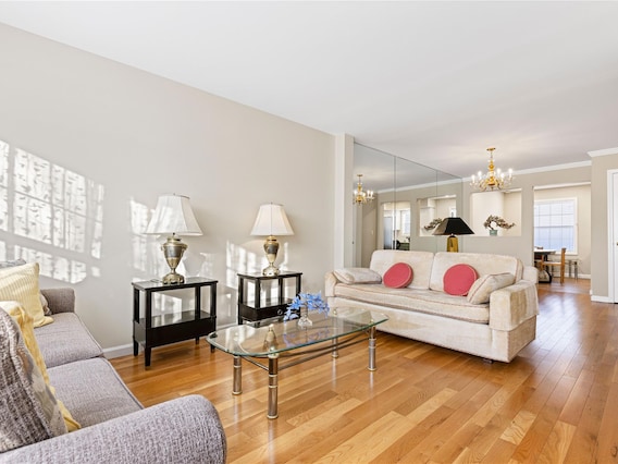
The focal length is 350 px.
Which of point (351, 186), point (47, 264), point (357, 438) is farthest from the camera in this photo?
point (351, 186)

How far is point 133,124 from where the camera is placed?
3.02 meters

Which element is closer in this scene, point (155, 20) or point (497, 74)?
point (155, 20)

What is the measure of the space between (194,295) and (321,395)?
1.74 metres

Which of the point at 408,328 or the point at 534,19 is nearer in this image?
the point at 534,19

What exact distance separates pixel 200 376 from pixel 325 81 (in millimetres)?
2670

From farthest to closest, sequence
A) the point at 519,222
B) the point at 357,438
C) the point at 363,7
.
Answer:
the point at 519,222 > the point at 363,7 > the point at 357,438

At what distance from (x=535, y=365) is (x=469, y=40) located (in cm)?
254

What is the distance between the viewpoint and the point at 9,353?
66cm

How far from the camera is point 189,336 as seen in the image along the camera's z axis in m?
2.92

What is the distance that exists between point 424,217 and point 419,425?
4934 mm

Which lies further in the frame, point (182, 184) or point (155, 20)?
point (182, 184)

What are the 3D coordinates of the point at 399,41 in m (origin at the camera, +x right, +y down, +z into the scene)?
(0.67, -1.39, 2.51)

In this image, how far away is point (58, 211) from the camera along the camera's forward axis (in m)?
2.67

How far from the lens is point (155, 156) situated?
313 cm

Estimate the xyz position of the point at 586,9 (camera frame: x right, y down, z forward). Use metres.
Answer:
(1.76, -1.41, 2.13)

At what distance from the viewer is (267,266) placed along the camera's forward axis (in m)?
3.96

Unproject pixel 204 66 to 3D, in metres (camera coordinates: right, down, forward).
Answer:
(-0.89, -1.40, 2.97)

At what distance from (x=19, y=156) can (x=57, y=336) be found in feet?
4.92

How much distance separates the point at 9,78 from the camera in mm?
2507

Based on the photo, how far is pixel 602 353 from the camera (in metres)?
2.93

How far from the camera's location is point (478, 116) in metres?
3.91

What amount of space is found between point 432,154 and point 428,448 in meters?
4.82
